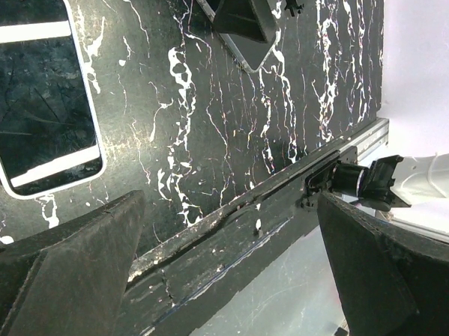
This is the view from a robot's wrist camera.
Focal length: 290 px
the phone @ x=52, y=153 side relative to gripper (left/right) - Left
sensor-to-phone @ x=52, y=153 distance - 22.9 centimeters
